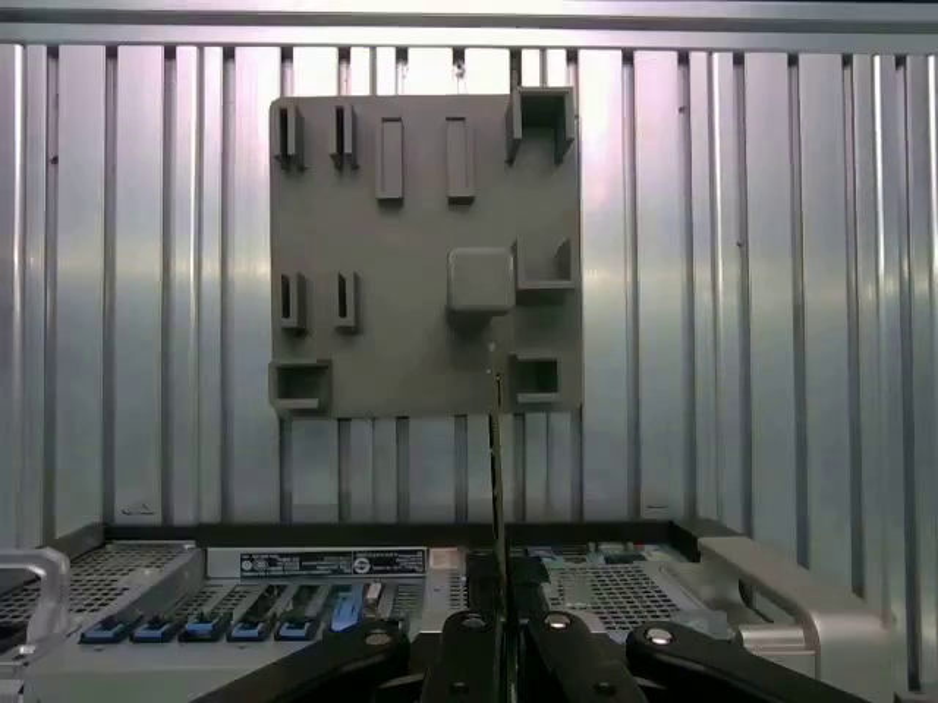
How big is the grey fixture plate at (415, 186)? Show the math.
Real size ≈ 21.5 cm
Opposite edges: (422, 97), (426, 414)
Apparent size = √((426 − 422)² + (414 − 97)²) = 317 px
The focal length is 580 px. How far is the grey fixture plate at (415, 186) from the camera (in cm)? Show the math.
Depth = focal length × real size ÷ apparent size = 580 × 21.5 ÷ 317 = 39.3 cm
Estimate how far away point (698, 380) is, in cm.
40.2
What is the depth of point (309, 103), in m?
0.390
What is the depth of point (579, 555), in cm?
35.7
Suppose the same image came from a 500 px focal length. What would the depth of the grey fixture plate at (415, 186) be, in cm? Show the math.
Depth = focal length × real size ÷ apparent size = 500 × 21.5 ÷ 317 = 33.9 cm
